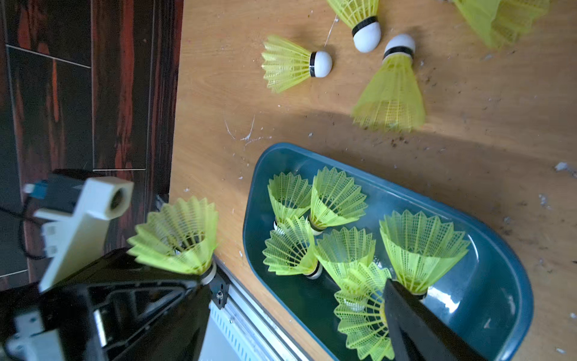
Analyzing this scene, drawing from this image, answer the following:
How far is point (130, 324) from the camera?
0.157 meters

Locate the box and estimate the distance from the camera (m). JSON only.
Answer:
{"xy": [489, 289], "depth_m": 0.151}

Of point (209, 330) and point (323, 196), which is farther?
point (209, 330)

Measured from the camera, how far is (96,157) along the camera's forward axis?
0.535m

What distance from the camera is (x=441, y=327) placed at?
0.226 feet

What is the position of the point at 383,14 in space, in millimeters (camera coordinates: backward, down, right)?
(-210, -160, 98)

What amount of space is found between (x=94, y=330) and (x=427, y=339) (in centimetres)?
21.2

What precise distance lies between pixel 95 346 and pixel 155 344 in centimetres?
14.2

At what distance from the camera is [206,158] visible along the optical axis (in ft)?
1.481

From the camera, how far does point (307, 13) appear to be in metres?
0.268

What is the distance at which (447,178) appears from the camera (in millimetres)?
181

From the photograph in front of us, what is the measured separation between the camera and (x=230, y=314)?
40.4 centimetres

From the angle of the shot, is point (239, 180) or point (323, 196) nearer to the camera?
point (323, 196)

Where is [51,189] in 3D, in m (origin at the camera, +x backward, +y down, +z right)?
(-0.153, 0.007, -0.181)

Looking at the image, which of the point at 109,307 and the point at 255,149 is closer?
the point at 109,307

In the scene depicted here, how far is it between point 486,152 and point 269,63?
9.56 inches

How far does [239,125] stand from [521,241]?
371mm

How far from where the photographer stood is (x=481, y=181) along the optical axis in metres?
0.166
